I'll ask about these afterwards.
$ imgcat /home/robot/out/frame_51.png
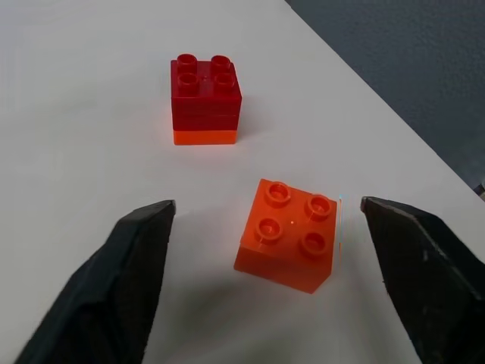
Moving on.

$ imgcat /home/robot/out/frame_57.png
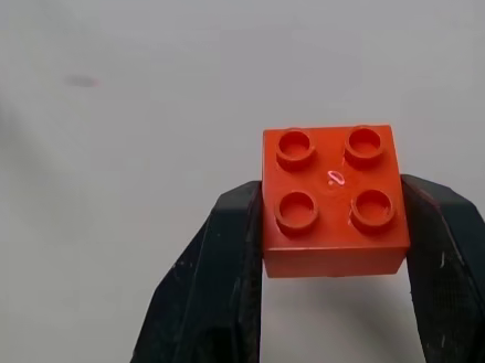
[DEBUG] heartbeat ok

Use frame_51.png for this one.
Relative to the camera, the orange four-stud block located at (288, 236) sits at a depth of 10.4 centimetres.
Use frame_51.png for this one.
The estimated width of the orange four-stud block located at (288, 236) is 3.1 centimetres.
